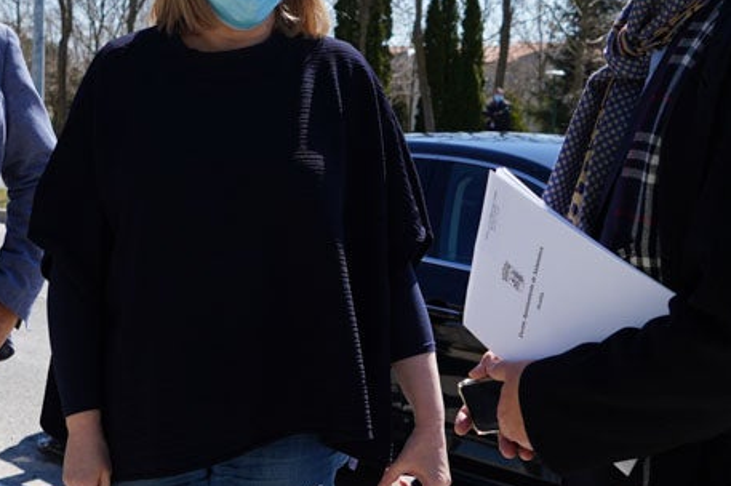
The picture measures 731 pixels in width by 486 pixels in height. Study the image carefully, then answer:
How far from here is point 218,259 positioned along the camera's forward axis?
8.02 feet

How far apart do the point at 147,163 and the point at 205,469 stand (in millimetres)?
581

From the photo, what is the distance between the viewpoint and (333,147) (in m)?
2.59

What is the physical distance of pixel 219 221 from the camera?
8.04ft

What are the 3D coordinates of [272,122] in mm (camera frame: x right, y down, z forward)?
(-173, -225, 2516)

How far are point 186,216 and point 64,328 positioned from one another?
325mm

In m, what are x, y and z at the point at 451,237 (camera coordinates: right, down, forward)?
(0.38, -0.03, 5.97)

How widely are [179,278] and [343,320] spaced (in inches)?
12.5

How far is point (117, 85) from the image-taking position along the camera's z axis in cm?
252

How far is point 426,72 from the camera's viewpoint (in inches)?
1623

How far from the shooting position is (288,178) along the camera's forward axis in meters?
2.49

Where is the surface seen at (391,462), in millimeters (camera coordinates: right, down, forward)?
(48, 424, 2638)

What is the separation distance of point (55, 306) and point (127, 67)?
1.55 feet

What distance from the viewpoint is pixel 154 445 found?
2.45 meters

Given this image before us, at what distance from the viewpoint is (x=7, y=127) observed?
326 cm

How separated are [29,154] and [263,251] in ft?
3.45

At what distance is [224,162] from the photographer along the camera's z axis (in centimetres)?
246

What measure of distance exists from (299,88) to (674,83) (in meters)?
0.98
